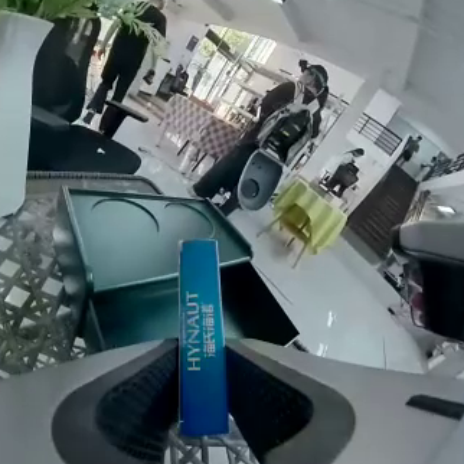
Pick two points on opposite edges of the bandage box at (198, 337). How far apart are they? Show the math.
Physical size ≈ 2.0 cm
Endpoints: (179, 338), (224, 337)
Apparent size = √((224 - 179)² + (338 - 337)²) = 45 px
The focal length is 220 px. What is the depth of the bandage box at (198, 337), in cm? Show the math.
Depth = focal length × physical size / apparent size = 220 × 2.0 / 45 = 9.8 cm
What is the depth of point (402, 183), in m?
4.382
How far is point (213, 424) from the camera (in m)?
0.073
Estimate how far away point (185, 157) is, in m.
2.895
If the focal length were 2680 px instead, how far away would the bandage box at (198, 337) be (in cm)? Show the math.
Depth = focal length × physical size / apparent size = 2680 × 2.0 / 45 = 119.1 cm
